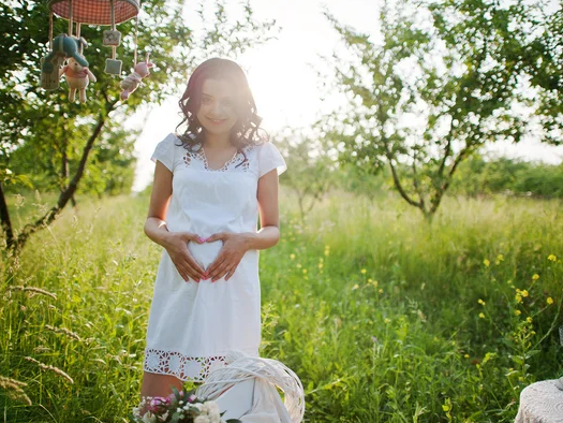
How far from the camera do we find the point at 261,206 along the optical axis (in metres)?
2.15

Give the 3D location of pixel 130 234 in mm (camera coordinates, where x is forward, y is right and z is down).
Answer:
(5952, -1875, 286)

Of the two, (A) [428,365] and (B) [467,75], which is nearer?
(A) [428,365]

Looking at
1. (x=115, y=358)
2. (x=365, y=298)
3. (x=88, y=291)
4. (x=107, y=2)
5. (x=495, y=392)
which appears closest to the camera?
(x=107, y=2)

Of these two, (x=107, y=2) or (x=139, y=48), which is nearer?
(x=107, y=2)

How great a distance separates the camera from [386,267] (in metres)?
5.59

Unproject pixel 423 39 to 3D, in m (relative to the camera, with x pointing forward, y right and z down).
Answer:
(5.30, 1.58, -1.92)

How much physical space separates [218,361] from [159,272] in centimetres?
45

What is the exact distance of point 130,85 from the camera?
185 cm

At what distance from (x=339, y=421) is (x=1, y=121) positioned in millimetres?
3304

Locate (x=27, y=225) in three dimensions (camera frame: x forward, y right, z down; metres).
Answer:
(4.10, -2.16, 0.12)

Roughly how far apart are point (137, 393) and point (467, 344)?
253cm

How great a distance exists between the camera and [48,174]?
5560mm

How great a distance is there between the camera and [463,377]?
3.03 m

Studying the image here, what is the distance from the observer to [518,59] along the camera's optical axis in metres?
5.07

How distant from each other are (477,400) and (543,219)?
2988 mm

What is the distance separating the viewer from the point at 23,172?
525 centimetres

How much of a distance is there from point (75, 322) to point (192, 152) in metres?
1.50

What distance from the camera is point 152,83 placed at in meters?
3.81

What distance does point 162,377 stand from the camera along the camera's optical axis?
192cm

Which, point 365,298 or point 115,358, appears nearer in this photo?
point 115,358

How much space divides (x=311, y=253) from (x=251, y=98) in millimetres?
4647

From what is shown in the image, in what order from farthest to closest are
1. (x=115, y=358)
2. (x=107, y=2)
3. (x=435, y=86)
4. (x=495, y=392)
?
(x=435, y=86), (x=495, y=392), (x=115, y=358), (x=107, y=2)
